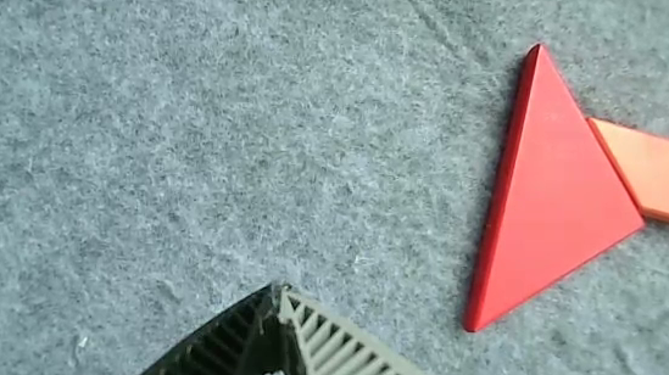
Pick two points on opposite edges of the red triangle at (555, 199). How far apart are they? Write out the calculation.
Real size: about 4.7 cm
Edge pixels: (496, 186), (642, 220)
Apparent size = sqrt((642 - 496)^2 + (220 - 186)^2) = 150 px
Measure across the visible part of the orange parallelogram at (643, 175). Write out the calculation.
Real size: about 2.4 cm
Edge pixels: (636, 203), (655, 136)
Apparent size = sqrt((655 - 636)^2 + (203 - 136)^2) = 70 px
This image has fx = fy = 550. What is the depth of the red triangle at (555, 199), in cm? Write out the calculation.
Distance from the camera = focal length * real size / apparent size = 550 * 4.7 / 150 = 17.2 cm
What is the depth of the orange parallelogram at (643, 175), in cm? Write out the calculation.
Distance from the camera = focal length * real size / apparent size = 550 * 2.4 / 70 = 18.9 cm
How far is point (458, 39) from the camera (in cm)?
18.4
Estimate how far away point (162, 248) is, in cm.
16.5
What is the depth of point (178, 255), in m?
0.166
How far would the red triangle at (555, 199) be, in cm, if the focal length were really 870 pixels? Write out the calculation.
Distance from the camera = focal length * real size / apparent size = 870 * 4.7 / 150 = 27.3 cm
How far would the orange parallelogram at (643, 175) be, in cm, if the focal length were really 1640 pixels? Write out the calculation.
Distance from the camera = focal length * real size / apparent size = 1640 * 2.4 / 70 = 56.2 cm
